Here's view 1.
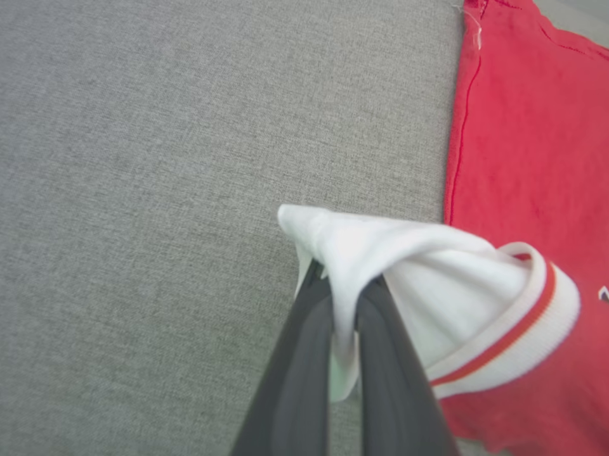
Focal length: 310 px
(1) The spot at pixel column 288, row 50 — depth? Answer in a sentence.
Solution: The spot at pixel column 288, row 50 lies at roughly 183 mm from the camera.
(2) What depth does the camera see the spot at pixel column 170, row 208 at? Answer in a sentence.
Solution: The z-distance from the camera to the spot at pixel column 170, row 208 is 145 mm.
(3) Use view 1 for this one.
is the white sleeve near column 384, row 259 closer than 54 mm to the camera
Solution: no
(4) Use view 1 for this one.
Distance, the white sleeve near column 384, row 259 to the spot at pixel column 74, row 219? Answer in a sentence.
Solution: From the white sleeve near column 384, row 259 to the spot at pixel column 74, row 219 it is 134 mm.
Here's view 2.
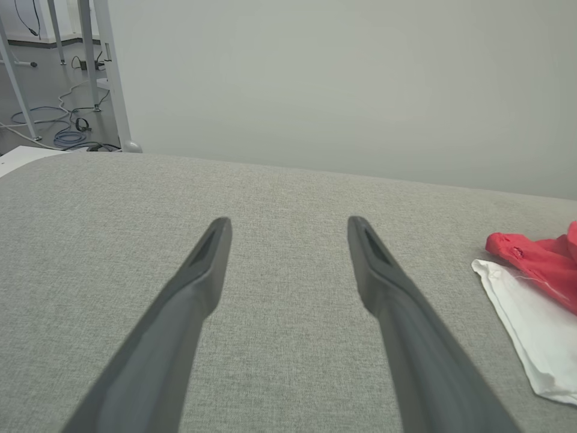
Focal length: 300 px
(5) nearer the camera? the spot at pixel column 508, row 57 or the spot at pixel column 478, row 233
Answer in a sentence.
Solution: From the camera's viewpoint, the closer of the spot at pixel column 508, row 57 and the spot at pixel column 478, row 233 is the spot at pixel column 478, row 233.
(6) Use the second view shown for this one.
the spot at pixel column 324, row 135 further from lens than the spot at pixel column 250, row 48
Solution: yes
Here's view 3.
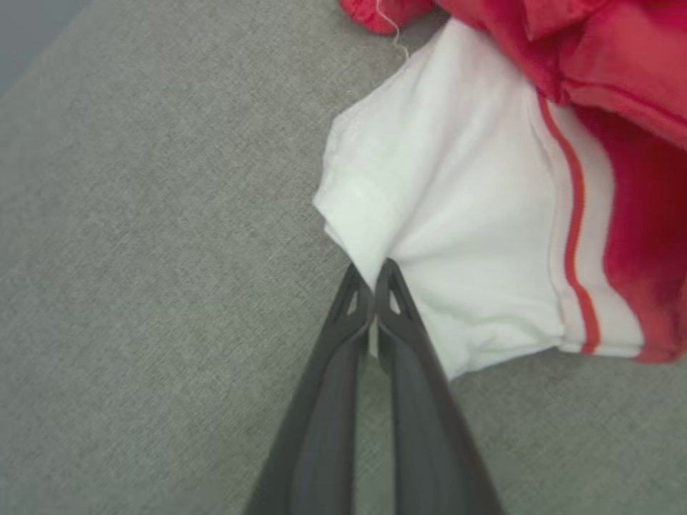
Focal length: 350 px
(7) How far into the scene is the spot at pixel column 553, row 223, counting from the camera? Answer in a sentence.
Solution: In this image, the depth of the spot at pixel column 553, row 223 is roughly 117 mm.
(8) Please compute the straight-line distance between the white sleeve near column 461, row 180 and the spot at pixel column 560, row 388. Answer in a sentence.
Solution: The spot at pixel column 560, row 388 lies at a distance from the white sleeve near column 461, row 180 of about 84 mm.
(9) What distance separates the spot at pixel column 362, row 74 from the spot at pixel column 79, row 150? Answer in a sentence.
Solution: The Euclidean distance from the spot at pixel column 362, row 74 to the spot at pixel column 79, row 150 measures 151 mm.
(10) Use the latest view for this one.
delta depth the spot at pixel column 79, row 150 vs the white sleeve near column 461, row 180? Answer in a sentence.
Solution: Measured from the camera, the spot at pixel column 79, row 150 sits behind the white sleeve near column 461, row 180 by 67 mm.
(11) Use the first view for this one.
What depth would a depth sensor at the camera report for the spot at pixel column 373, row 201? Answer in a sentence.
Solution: The image puts the spot at pixel column 373, row 201 at a depth of 153 mm.
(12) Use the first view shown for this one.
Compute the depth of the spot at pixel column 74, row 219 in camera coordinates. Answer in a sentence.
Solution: The depth of the spot at pixel column 74, row 219 is 140 mm.
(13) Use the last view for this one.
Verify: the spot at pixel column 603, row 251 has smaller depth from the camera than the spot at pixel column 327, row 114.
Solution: yes
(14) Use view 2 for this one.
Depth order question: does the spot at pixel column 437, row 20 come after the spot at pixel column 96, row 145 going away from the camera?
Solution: no
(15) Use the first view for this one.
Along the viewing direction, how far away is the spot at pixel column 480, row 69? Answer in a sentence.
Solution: Along the camera's viewing axis, the spot at pixel column 480, row 69 is 194 mm out.
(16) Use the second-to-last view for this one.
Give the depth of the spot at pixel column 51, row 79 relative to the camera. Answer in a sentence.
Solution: From the lens, the spot at pixel column 51, row 79 is about 1698 mm away.
